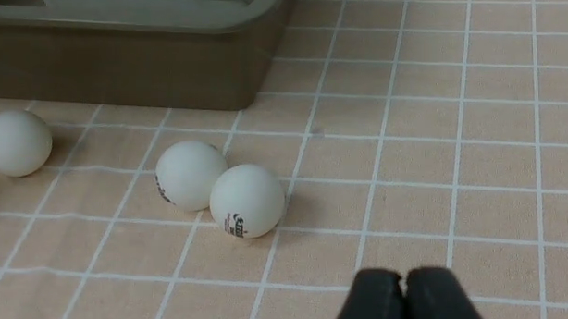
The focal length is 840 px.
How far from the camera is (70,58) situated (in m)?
0.535

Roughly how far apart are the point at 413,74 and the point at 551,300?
0.200m

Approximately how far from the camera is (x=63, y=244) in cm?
49.2

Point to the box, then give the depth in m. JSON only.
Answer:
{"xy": [70, 15], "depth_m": 0.500}

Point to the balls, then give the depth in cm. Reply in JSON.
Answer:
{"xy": [247, 200], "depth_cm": 44.8}

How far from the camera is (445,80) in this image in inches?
21.60

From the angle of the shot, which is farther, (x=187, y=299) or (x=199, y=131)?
(x=199, y=131)

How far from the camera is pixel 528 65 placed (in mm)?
550

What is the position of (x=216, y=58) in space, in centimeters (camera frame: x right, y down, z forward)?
(-4.0, -6.0, 50.6)

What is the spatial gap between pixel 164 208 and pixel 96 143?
3.14 inches

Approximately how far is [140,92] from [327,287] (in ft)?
0.644

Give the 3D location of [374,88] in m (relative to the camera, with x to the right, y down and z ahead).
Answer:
(0.060, -0.047, 0.554)

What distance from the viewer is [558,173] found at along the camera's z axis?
0.474 meters

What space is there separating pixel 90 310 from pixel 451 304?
1.242ft

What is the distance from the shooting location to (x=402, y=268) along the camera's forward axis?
441mm

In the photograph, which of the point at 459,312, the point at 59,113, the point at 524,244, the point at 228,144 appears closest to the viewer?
the point at 459,312

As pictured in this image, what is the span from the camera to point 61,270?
18.81 inches

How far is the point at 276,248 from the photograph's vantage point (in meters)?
0.465

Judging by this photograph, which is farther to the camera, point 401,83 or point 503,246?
point 401,83
